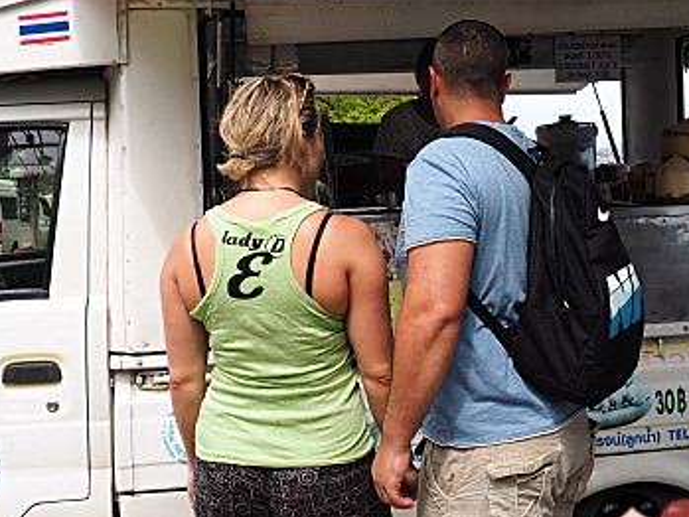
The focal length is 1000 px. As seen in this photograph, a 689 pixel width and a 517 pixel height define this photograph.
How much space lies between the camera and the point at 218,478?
2.33 metres

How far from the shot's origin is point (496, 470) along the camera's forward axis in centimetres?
232

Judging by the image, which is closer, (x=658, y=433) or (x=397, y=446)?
(x=397, y=446)

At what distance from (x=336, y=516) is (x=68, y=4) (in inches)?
71.4

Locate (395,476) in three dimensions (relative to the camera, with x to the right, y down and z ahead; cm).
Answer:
(12, 48, 227)

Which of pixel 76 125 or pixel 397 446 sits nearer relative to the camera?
pixel 397 446

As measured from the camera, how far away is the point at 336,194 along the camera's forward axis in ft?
12.4

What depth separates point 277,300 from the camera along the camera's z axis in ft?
7.24

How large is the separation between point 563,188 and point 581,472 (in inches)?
28.1

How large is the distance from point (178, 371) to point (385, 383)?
0.51 m

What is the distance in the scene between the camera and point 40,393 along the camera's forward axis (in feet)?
10.3

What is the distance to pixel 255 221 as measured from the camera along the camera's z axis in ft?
7.37

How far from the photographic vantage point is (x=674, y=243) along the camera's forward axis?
11.4 feet

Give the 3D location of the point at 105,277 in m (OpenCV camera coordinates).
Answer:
(-0.75, 0.06, 3.19)

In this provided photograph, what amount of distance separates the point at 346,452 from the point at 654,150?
3205 mm

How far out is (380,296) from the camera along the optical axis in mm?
2273

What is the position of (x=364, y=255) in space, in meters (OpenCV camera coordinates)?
(0.04, -0.01, 2.23)

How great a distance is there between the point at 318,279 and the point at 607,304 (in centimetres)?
69

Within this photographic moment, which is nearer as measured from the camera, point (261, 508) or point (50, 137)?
point (261, 508)

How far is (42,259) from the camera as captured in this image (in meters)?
3.22

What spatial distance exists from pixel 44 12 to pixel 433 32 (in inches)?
49.3
